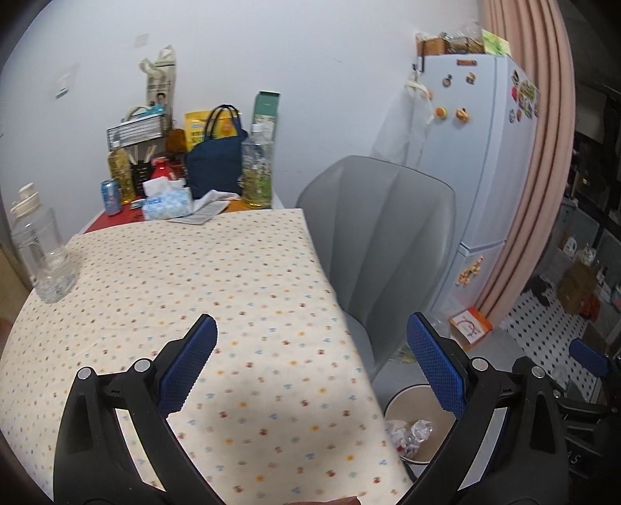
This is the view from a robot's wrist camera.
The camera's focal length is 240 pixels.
How much distance separates the camera from pixel (129, 207)?

About 24.9 inches.

How much distance separates the camera from pixel (221, 91)?

About 30.7 inches.

How much distance separates the camera from pixel (357, 437)?

About 7.3 inches.

How much distance separates the camera from pixel (477, 284)?

About 43.0 inches.

How much distance separates the camera from pixel (359, 326)?

About 27.3 inches.

How much distance separates the camera from pixel (196, 104)?

About 30.6 inches.

Camera-to-pixel (295, 293) range?

About 14.7 inches.

How far from pixel (477, 284) is pixel (129, 207)?

About 65.2 inches.

